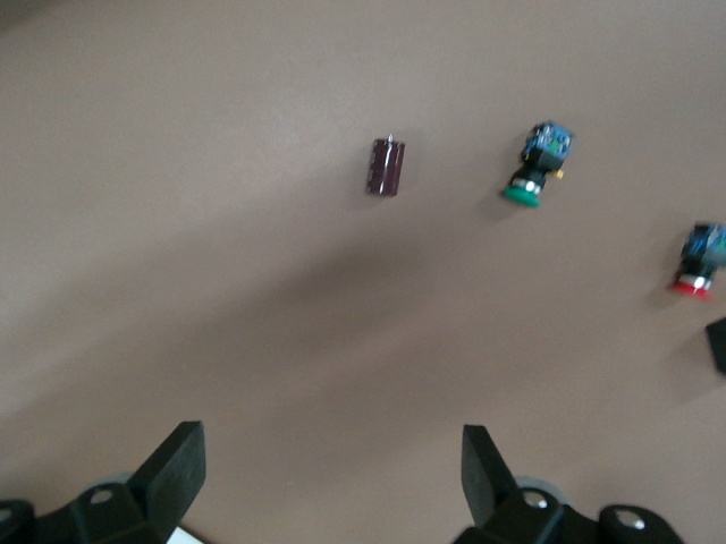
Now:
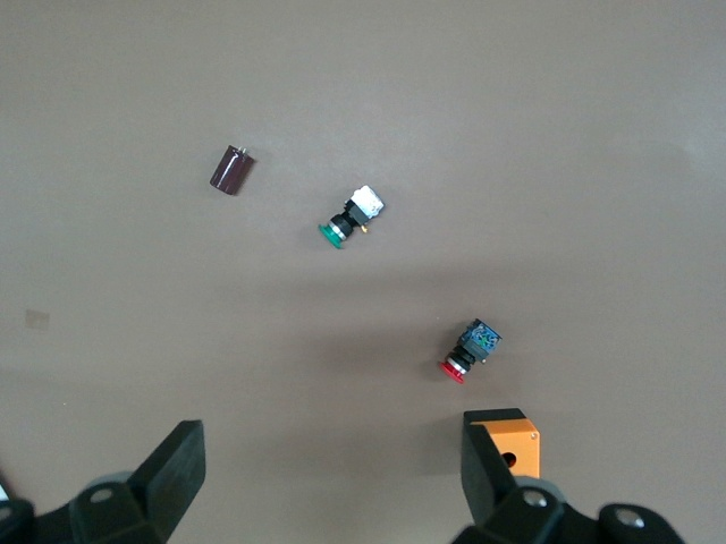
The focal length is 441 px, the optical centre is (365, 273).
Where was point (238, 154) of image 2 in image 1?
[392, 145]
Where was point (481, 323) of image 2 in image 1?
[713, 226]
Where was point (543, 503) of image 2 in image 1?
on the gripper
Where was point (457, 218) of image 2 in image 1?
[646, 120]
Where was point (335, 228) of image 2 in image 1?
[528, 184]
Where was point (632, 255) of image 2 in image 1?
out of view
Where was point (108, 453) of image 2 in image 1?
[352, 512]
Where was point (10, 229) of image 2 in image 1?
[162, 331]
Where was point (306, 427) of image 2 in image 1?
[547, 407]
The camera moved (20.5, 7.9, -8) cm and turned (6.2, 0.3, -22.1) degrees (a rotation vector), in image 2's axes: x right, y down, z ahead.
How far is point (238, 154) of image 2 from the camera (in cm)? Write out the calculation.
In image 1: (392, 145)
Lens distortion: small
With the camera's turn undone = (392, 145) rotated by (-6.2, -0.3, 22.1) degrees = (425, 213)
Shift in x = 425 - 238 = 187 px
Pixels from centre = 425 - 365 = 60 px
Depth = (focal length × move right - pixels from centre × move ahead) / shift = (441 × 20.5 - 60 × (-8)) / 187 = (9040.5 - (-480)) / 187 = 9520.5 / 187 = 50.9 cm
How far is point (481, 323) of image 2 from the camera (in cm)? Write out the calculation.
In image 1: (713, 226)
Lens distortion: small
With the camera's turn undone = (713, 226) rotated by (-6.2, -0.3, 22.1) degrees = (696, 407)
Shift in x = 696 - 481 = 215 px
Pixels from centre = 696 - 365 = 331 px
Depth = (focal length × move right - pixels from centre × move ahead) / shift = (441 × 20.5 - 331 × (-8)) / 215 = (9040.5 - (-2648)) / 215 = 11688.5 / 215 = 54.4 cm
